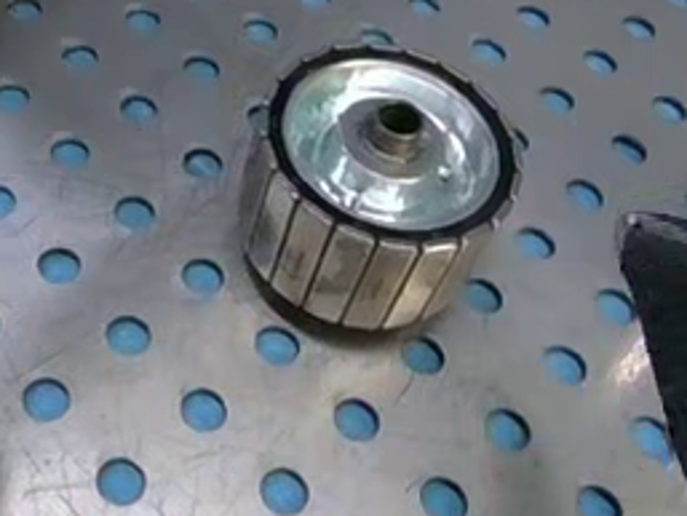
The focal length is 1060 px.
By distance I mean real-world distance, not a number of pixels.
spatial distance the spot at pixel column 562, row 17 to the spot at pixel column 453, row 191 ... 8.5 centimeters
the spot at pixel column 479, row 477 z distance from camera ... 15.6 centimeters
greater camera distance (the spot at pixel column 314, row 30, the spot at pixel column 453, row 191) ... The spot at pixel column 314, row 30
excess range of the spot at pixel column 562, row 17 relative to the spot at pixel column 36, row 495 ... 8.2 centimeters
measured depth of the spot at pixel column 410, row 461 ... 15.5 centimeters
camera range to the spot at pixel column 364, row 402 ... 15.9 centimeters
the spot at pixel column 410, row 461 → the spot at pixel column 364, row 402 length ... 1.0 centimeters
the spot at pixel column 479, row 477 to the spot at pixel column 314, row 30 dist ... 8.8 centimeters
